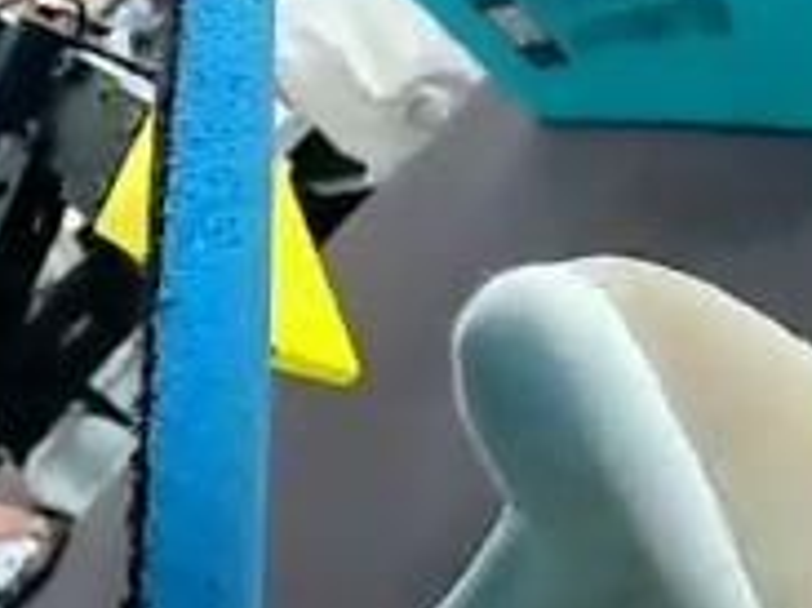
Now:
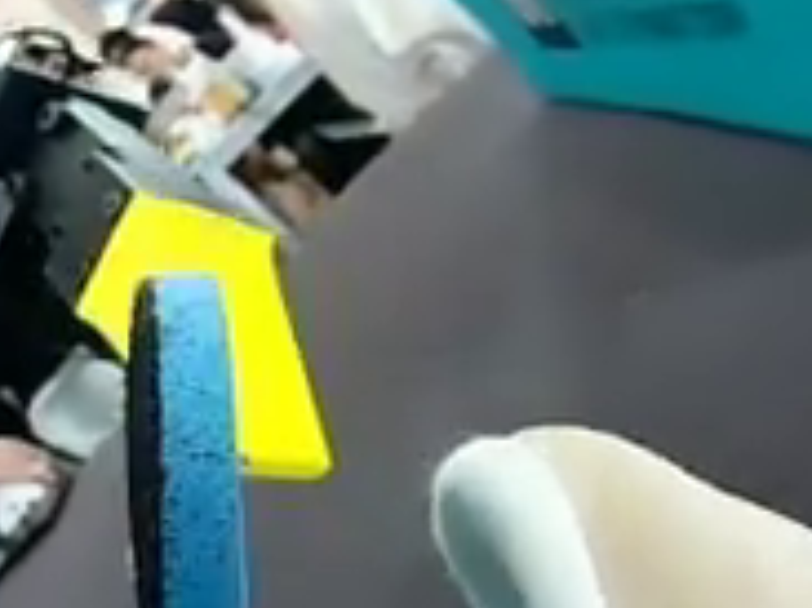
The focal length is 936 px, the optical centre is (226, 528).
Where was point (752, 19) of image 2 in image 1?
[735, 12]
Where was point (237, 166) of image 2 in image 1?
hidden
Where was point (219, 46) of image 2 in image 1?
hidden
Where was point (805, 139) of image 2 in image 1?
[793, 130]
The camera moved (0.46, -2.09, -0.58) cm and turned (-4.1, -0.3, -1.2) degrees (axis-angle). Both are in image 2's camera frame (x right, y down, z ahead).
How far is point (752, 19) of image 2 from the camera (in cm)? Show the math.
Same point in image 1: (735, 12)
Lens distortion: too large to triangulate
Estimated depth ≈ 23.0 cm
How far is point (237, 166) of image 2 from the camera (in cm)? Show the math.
Same point in image 1: hidden, so can't triangulate
Estimated depth ≈ 242.1 cm
